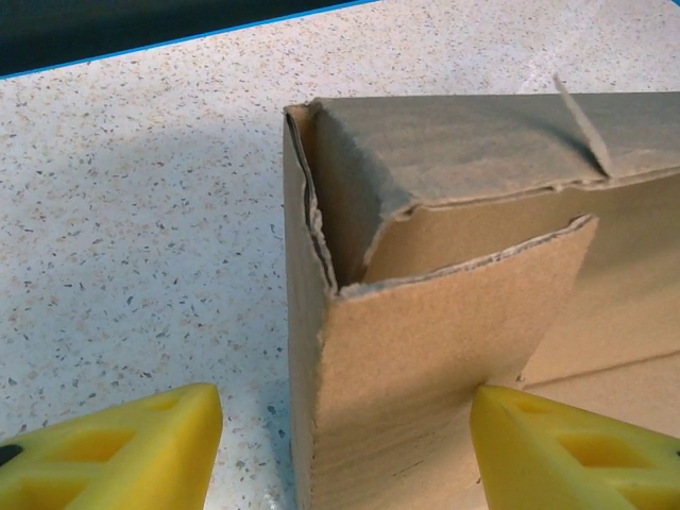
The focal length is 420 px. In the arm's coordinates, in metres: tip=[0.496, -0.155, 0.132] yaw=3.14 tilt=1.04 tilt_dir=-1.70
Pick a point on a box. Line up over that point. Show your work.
Box: at (425, 350)
Going straight down, the gripper lands at: (345, 406)
Gap right in the picture ≈ 0.009 m
Gap up in the picture ≈ 0.005 m
Picture right, in the arm's axes = (cos(yaw), sin(yaw)) = (cos(3.14), sin(3.14)) = (-1.000, 0.002)
Picture up, in the arm's axes = (-sin(yaw), cos(yaw)) = (-0.002, -1.000)
Move = gap right · picture right + gap up · picture up = 0.009 · (-1.000, 0.002) + 0.005 · (-0.002, -1.000) = (-0.009, -0.005) m
Goal = tip + move = (0.496, -0.155) + (-0.009, -0.005) = (0.487, -0.160) m
Distance to move = √((-0.009)² + (-0.005)²) = 0.010 m
Already lined up (within 0.02 m)? 0.010 < 0.02, so yes
